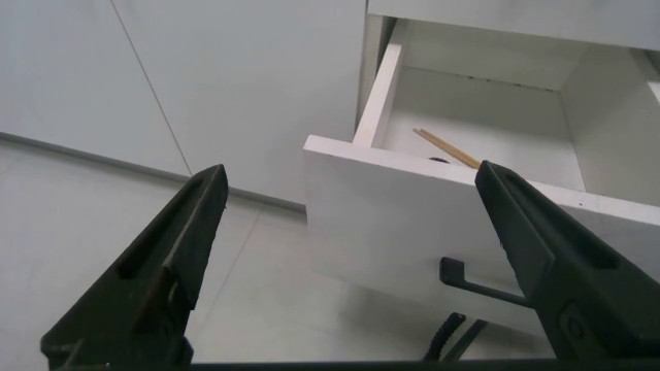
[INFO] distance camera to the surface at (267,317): 75.1 cm
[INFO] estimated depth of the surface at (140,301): 7.2 cm
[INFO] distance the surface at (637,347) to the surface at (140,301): 9.9 cm
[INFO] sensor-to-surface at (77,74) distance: 66.0 cm
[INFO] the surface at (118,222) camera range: 90.2 cm
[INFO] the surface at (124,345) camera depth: 6.3 cm
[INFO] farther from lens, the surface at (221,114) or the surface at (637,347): the surface at (221,114)
